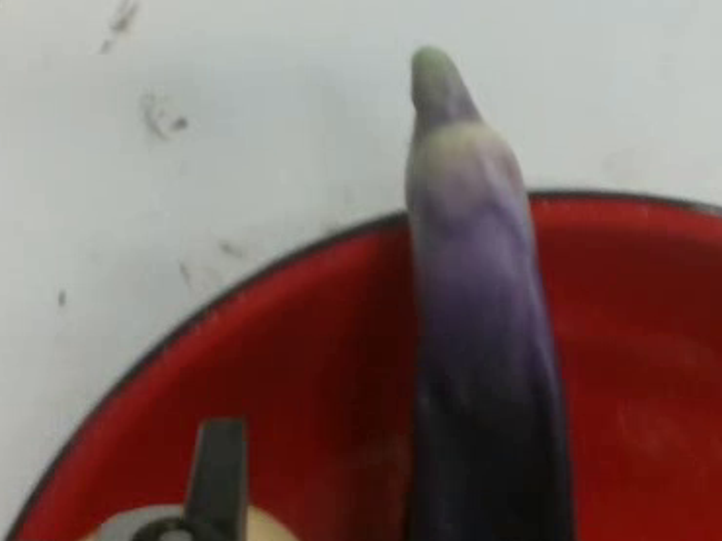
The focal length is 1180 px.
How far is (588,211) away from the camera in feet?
0.901

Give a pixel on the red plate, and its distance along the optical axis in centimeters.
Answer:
(697, 362), 27.9 centimeters

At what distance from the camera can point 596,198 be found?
27.8 cm

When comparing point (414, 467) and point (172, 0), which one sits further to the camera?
point (172, 0)

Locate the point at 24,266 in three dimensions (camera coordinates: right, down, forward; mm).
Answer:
(-89, -1, 309)

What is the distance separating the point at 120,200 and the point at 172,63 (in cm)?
4.1

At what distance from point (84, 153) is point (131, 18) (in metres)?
0.042

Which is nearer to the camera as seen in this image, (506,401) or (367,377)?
(506,401)

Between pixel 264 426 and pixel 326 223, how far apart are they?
0.054 metres

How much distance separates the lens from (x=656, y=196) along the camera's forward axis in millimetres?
289

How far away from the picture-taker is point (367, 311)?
281mm

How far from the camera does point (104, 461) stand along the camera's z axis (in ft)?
0.899

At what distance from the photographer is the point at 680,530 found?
273 millimetres

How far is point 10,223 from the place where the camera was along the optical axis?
0.313m

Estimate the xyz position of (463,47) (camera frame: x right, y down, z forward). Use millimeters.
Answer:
(27, -58, 310)

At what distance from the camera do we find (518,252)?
24.2cm

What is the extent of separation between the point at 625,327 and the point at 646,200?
3.0 centimetres
